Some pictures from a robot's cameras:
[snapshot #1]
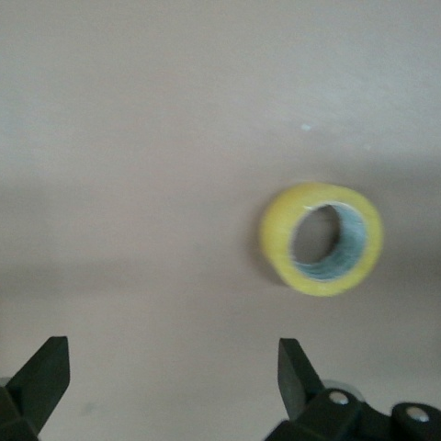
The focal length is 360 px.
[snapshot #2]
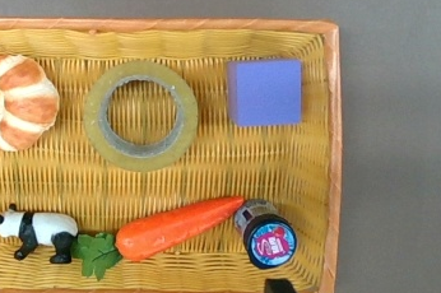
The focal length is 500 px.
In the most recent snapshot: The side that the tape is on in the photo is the left.
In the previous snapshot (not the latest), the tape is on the right.
